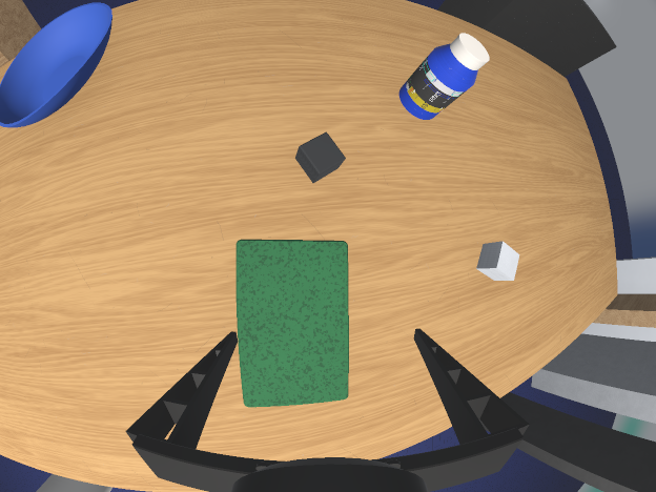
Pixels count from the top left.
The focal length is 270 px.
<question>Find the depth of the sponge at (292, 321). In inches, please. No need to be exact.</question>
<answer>Approximately 6 in</answer>
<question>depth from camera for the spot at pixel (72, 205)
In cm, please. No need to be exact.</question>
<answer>Approximately 15 cm</answer>
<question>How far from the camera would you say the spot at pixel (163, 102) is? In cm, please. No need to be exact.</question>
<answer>Approximately 17 cm</answer>
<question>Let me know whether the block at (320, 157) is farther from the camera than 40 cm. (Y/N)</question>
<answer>N</answer>
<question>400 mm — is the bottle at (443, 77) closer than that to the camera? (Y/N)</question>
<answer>Y</answer>
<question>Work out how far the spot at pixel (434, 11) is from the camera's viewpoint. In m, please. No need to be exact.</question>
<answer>Approximately 0.27 m</answer>
